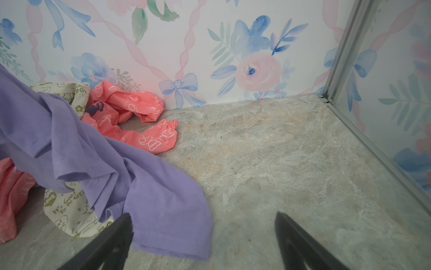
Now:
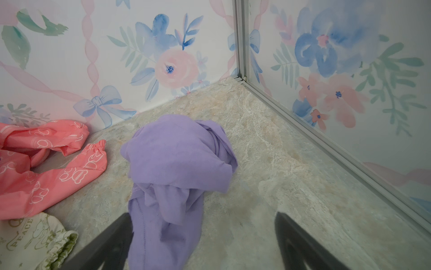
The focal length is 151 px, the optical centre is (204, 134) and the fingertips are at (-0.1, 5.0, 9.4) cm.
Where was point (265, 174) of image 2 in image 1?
[348, 222]
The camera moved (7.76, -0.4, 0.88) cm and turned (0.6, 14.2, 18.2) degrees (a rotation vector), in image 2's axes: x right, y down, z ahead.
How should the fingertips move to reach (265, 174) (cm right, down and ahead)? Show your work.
Match in image 1: (348, 222)
Lens distortion: small
Without the rotation = (348, 222) rotated by (-0.6, -14.2, -18.2) degrees = (305, 172)
Shift in x = 305 - 265 = 40 px
Pixels from centre = 305 - 204 = 101 px
Depth = (focal length * move right - pixels from centre * move ahead) / shift = (151 * 7.76 - 101 * 0.88) / 40 = (1171.76 - 88.88) / 40 = 1082.88 / 40 = 27.1 cm
Right of the camera ≈ 11.1 cm
Down from the camera ≈ 6.6 cm
From the fingertips = (right, down, depth) - fingertips = (11.1, 6.6, 27.1) - (-0.1, 5.0, 9.4) = (11.2, 1.6, 17.7) cm
If I closed now, would that point be between the fingertips? no
